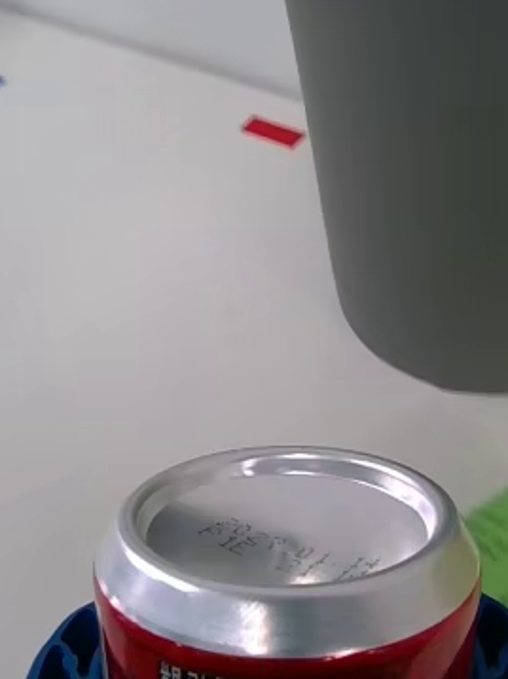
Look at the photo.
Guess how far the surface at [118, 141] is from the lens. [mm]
It's 526 millimeters away.
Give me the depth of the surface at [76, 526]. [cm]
34 centimeters from the camera.
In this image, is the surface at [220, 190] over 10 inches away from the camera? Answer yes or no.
Yes
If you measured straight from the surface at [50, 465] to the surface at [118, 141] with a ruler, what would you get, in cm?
26 centimeters
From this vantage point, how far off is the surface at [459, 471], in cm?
It's 33 centimeters away.
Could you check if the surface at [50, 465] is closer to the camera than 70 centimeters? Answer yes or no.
Yes
